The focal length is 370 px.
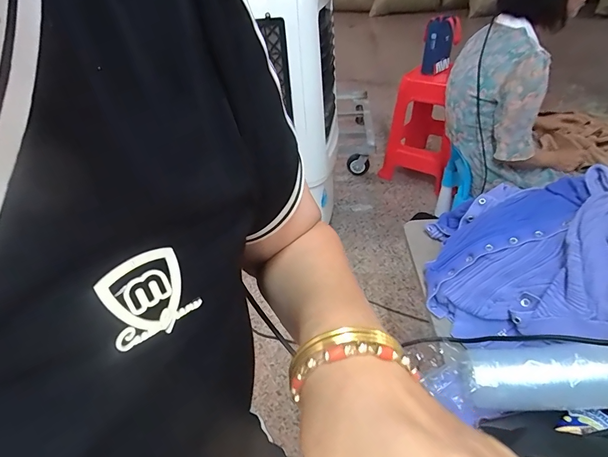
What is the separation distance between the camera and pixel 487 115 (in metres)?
1.05

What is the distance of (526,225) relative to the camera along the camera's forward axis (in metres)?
0.54

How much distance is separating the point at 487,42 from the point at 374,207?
794 mm

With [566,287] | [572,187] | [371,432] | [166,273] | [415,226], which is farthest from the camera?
[415,226]

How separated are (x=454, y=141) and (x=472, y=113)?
0.12 m

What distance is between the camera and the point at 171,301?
0.16 metres

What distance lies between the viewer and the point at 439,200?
4.997ft

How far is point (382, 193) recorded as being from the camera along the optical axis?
5.547 ft

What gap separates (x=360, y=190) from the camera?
69.43 inches

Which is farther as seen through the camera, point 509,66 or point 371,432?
point 509,66

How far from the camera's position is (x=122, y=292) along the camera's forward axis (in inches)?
5.82

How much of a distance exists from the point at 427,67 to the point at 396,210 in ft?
1.99

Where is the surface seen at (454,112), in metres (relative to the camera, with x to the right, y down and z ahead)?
(0.478, -0.370, 1.163)

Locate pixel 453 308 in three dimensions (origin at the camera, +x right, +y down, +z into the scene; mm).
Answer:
(226, 122, 553)

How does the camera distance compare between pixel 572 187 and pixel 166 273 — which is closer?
pixel 166 273

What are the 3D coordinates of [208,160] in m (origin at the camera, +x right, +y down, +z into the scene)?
(-0.046, -0.033, 0.177)

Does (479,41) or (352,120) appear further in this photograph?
(352,120)

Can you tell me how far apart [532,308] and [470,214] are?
0.21m

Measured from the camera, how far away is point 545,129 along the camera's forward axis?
1243mm

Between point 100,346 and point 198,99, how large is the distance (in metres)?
0.11

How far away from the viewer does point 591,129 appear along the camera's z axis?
4.582 ft

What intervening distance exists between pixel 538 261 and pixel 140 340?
528mm

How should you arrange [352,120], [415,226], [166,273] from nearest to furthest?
1. [166,273]
2. [415,226]
3. [352,120]
